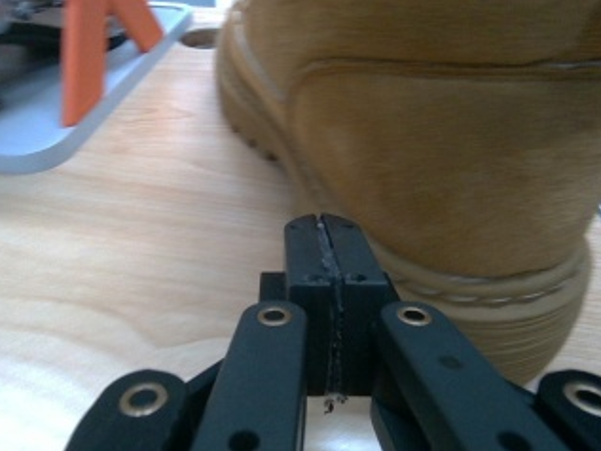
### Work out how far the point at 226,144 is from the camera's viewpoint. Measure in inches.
9.4 inches or so.

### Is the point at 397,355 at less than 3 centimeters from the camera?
No.

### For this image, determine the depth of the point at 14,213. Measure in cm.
About 19.2 centimeters from the camera.

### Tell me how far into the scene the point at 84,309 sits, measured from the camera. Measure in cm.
Somewhere near 15.5 centimeters.

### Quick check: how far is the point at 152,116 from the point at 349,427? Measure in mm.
I get 216 millimeters.

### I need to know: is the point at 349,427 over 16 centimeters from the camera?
No.

